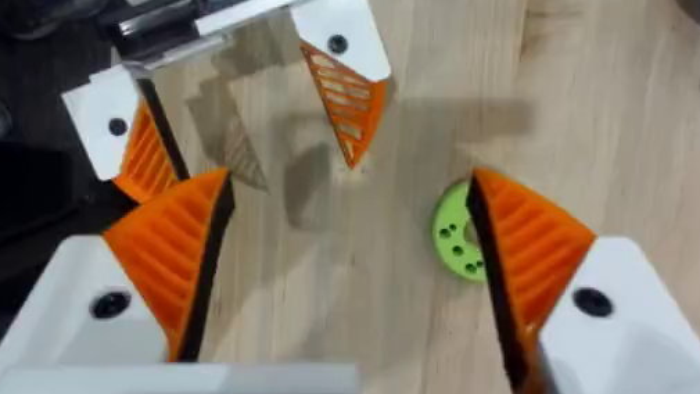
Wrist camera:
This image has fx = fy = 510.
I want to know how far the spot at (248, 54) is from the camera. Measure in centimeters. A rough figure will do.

Roughly 44cm.

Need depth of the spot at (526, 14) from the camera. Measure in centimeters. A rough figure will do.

Roughly 42cm.

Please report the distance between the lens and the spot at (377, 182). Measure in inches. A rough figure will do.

Roughly 18in.

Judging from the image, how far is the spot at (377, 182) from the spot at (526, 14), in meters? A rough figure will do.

Roughly 0.19m.

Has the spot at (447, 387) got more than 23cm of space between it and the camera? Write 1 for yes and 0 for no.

1

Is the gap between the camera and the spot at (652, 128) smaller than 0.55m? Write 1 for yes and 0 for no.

1

